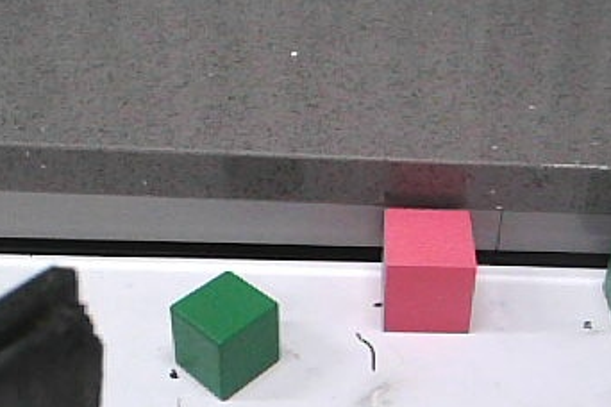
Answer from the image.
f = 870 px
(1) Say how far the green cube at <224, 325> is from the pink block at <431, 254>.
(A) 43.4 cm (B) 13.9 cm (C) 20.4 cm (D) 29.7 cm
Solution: B
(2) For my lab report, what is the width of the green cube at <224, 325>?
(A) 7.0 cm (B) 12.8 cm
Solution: A
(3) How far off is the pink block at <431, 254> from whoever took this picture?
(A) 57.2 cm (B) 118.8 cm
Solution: A
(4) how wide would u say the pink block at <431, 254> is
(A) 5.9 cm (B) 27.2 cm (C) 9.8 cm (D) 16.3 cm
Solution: A
